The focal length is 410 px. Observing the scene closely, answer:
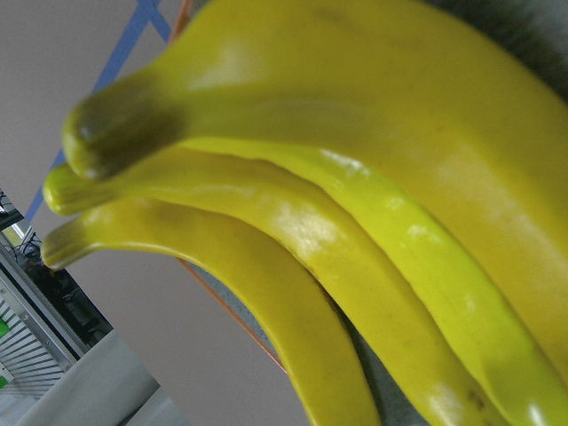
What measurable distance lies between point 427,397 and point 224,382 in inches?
12.68

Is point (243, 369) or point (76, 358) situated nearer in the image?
point (243, 369)

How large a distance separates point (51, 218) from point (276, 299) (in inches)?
15.15

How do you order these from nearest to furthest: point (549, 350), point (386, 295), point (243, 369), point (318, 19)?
point (318, 19) < point (549, 350) < point (386, 295) < point (243, 369)

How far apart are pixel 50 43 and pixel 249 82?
0.910ft

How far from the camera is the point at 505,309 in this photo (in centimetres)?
12.0

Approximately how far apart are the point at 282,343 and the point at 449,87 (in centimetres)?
13.7

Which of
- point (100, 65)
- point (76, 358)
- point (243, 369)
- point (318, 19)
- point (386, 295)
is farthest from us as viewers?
point (76, 358)

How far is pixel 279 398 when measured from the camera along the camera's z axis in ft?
1.263

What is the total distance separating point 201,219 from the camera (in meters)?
0.183

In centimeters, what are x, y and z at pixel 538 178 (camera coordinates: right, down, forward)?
(6.1, -0.9, 9.8)

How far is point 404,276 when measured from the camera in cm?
14.7

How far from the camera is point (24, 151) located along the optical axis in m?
0.418

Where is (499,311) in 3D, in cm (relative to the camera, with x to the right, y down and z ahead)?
(6.4, 2.9, 12.1)

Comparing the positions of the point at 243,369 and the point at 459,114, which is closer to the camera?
the point at 459,114

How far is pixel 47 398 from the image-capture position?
0.921 m

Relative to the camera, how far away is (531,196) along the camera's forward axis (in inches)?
3.90

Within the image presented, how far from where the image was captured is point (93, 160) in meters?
0.091

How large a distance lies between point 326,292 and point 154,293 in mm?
275

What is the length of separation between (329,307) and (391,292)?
0.144ft

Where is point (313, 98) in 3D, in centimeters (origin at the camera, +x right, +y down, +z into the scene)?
(0.7, -2.8, 9.8)

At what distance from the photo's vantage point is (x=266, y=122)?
102mm

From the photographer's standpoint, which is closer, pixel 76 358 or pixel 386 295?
pixel 386 295
